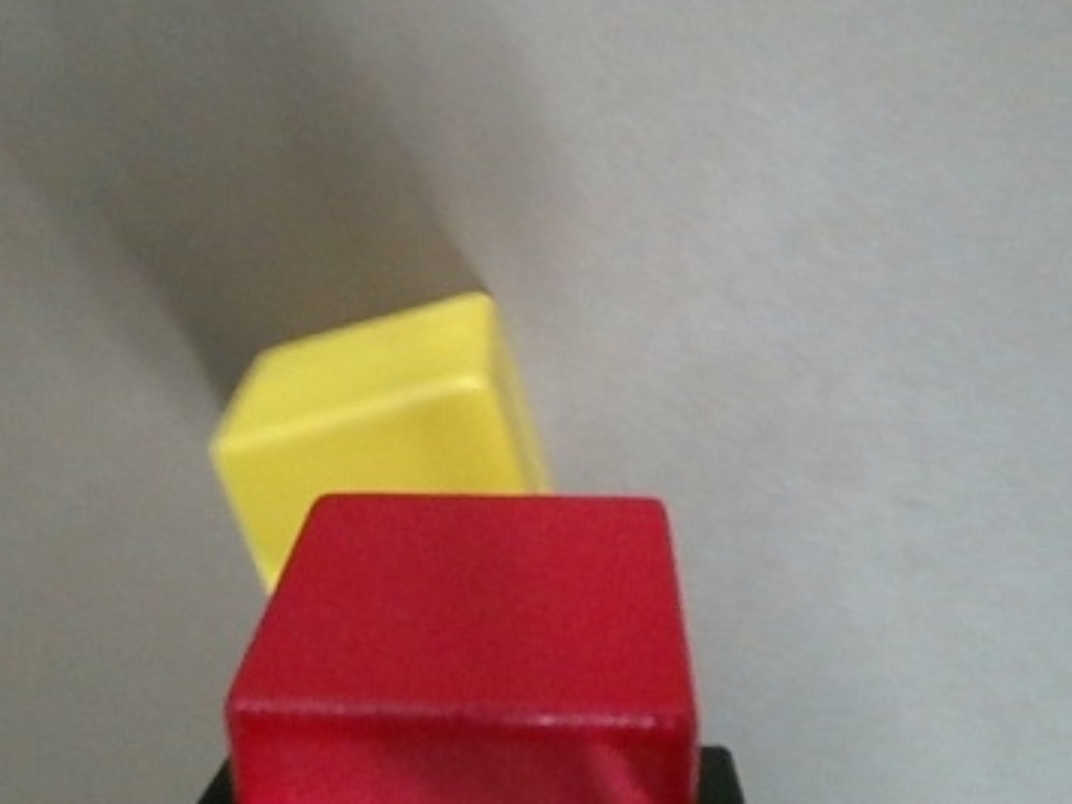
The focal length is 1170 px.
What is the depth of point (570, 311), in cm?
23.4
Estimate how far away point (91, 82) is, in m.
0.216
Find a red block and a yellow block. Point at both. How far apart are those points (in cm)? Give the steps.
Red block: pixel (462, 715), depth ≈ 11.9 cm
Yellow block: pixel (402, 402), depth ≈ 18.5 cm
Offset in the image plane ≈ 3.6 cm
Depth offset = 18.5 − 11.9 = 6.6 cm
Total distance = √(offset in the image plane² + depth offset²) = √(3.6² + 6.6²) = 7.5 cm
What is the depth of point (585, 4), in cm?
21.3
